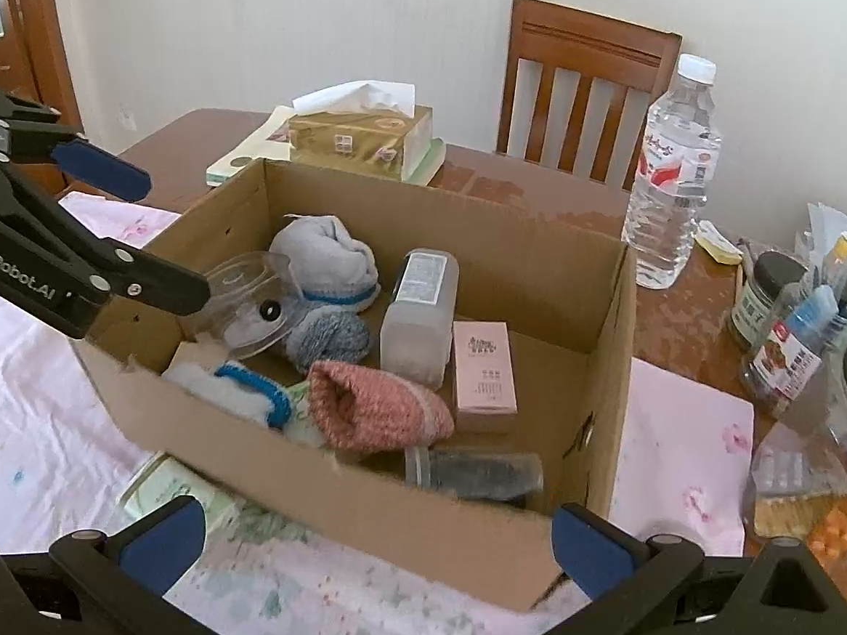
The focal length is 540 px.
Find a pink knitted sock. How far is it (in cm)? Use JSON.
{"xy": [364, 410], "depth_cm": 28.8}
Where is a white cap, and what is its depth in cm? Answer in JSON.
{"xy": [699, 69], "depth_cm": 32.2}
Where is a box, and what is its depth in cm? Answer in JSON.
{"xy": [388, 144], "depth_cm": 50.4}
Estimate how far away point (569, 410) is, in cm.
36.4
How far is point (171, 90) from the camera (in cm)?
157.1
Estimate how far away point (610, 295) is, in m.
0.351
